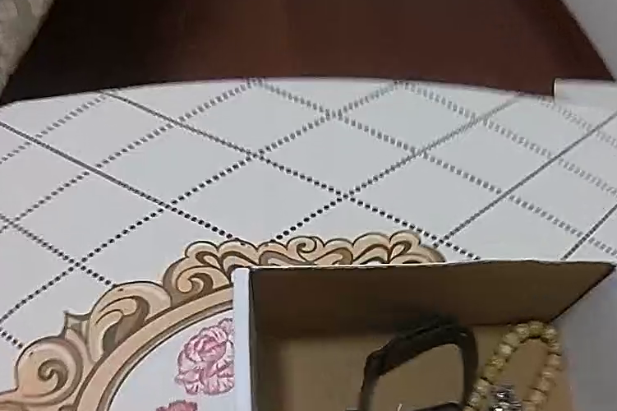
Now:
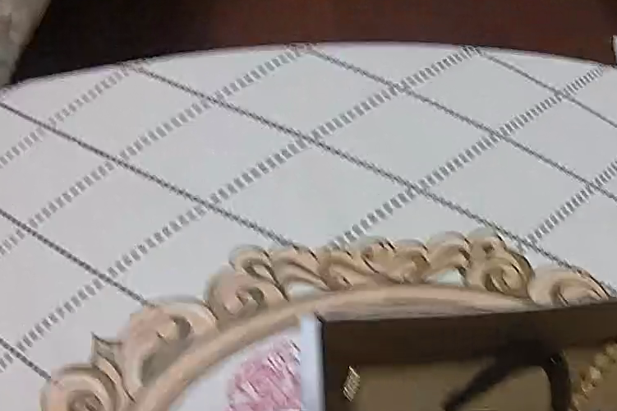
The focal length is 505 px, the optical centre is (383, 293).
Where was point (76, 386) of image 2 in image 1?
[46, 355]
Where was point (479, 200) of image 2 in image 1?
[401, 206]
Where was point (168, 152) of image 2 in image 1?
[135, 163]
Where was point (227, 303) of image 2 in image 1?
[179, 285]
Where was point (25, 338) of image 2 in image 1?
[4, 314]
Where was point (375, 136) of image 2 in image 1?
[312, 153]
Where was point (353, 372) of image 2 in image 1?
[283, 343]
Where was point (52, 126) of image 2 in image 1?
[37, 139]
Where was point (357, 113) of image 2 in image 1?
[297, 134]
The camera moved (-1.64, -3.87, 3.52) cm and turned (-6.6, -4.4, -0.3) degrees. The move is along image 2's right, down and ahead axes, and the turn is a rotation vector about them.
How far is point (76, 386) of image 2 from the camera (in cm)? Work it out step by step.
In image 1: (46, 355)
Lens distortion: too large to triangulate
Depth ~ 20.3 cm
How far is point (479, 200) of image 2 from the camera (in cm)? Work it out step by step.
In image 1: (401, 206)
Lens distortion: small
Without the rotation = (401, 206) rotated by (6.6, 4.4, 0.3) degrees = (442, 144)
Parallax in y = 144 - 200 = -56 px
Pixels from centre = 144 - 293 = -149 px
Depth = (focal length * move down - pixels from centre * move ahead) / parallax = (505 * (-3.87) - (-149) * 3.52) / (-56) = (-1954.35 - (-524.48)) / (-56) = -1429.87 / (-56) = 25.5 cm
